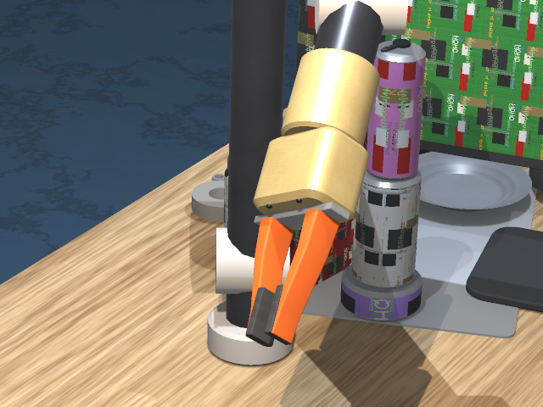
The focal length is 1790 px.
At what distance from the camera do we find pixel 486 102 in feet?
6.24

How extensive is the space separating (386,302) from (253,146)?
10.53 inches

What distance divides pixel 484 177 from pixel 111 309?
540 millimetres

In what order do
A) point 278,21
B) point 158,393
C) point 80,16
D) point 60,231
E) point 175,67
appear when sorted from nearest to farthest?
point 278,21 < point 158,393 < point 60,231 < point 175,67 < point 80,16

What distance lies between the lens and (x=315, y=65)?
1.42 m

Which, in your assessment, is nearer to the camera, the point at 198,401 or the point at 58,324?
the point at 198,401

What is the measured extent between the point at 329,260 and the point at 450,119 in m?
0.20

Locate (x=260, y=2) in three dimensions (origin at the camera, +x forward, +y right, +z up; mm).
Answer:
(1603, -10, 181)

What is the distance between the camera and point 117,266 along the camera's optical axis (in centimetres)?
196.4

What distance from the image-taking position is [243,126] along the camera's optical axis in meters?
1.67

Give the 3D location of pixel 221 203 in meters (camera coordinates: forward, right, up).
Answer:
(2.069, -0.057, 0.000)

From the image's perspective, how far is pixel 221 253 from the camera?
5.722 ft

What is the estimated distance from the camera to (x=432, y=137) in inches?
76.37

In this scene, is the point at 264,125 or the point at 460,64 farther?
the point at 460,64

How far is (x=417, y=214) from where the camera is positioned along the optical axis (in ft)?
6.03

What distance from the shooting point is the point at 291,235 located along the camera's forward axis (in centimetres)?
141.4

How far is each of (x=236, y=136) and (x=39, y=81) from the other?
8.010 ft
